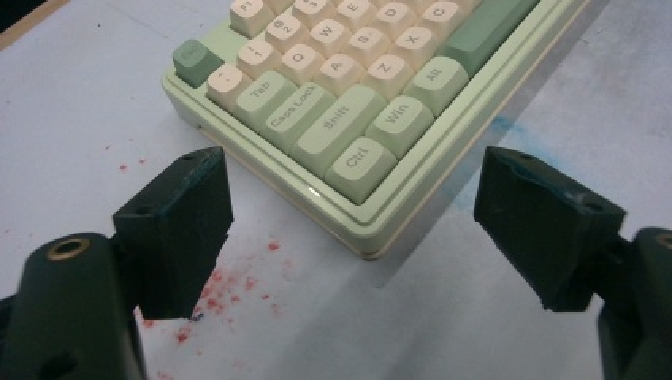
how wide would u say the Ctrl key at pixel (362, 167) is
Give it in mm. Roughly is fine. Number only. -> 22
What depth does the camera see the Ctrl key at pixel (362, 167) at (mm)? Roughly is fine. Number only. -> 121
